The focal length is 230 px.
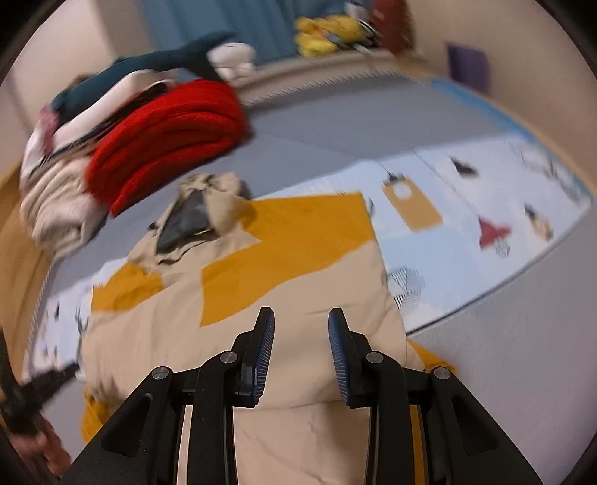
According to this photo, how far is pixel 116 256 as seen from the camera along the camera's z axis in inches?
18.70

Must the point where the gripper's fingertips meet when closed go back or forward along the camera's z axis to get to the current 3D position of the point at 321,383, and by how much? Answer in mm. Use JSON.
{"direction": "forward", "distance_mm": 80}

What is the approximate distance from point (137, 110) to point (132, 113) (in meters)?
0.02

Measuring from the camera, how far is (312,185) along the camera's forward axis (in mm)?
412

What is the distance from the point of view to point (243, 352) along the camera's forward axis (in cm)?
8.3

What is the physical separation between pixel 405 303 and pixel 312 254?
0.13m

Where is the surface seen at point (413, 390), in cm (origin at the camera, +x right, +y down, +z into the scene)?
(4.0, 4.8, 6.3)

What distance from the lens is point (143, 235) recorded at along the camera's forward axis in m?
0.49

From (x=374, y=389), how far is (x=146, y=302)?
374 millimetres

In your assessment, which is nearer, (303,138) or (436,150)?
(436,150)

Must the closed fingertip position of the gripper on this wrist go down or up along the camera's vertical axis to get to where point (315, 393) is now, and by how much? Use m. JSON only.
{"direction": "down", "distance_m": 0.107}

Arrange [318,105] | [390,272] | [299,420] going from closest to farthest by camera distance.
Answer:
[299,420], [390,272], [318,105]

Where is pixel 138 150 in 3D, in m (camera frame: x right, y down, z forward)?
(-0.462, -0.297, 0.493)

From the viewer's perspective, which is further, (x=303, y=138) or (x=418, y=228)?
(x=303, y=138)

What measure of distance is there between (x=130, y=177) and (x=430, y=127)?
0.89 m

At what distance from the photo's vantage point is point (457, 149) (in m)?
0.39

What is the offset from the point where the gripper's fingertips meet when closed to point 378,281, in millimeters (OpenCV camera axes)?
(87, -5, 115)

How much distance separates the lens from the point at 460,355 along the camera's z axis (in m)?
0.19

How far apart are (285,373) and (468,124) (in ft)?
2.41

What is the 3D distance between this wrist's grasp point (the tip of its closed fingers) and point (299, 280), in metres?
0.14

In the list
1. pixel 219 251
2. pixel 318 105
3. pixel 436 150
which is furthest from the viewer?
pixel 318 105

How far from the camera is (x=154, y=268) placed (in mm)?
355

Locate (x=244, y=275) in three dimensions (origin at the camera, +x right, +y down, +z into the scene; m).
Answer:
(-0.071, 0.029, 0.296)

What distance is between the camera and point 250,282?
0.29 metres

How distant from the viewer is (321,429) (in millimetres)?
183

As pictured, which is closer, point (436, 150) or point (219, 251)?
point (219, 251)

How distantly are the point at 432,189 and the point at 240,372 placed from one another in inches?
15.54
